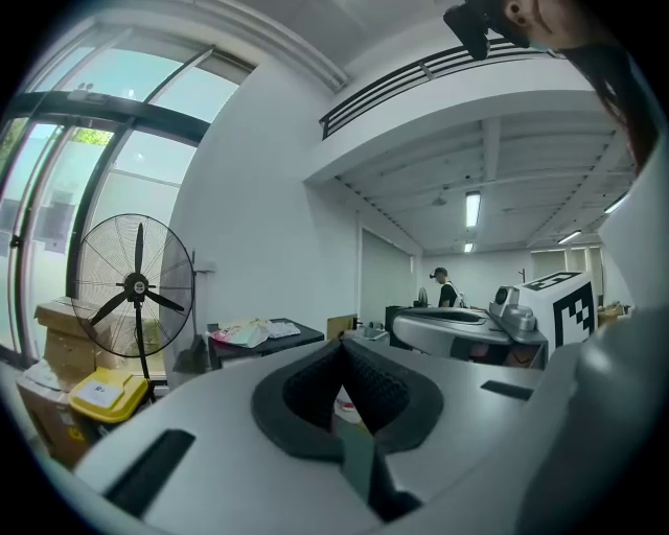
In camera coordinates, the point at [249, 307] has a depth of 1.25 m.
In this image, the depth of the point at [343, 185] is roughly 2.18 m.
The point at [313, 136] and the point at [287, 242] differ in depth, and the closer of them is the point at [287, 242].
From the look of it, the point at [307, 278] is 1.75 m from the camera.
Measured point to point, the point at [343, 185] and the point at [249, 307] are 2.00 m apart.
Along the camera's viewing axis, the point at [307, 243] is 1.77 m out.
The point at [316, 287] sits 1.83 m from the camera.
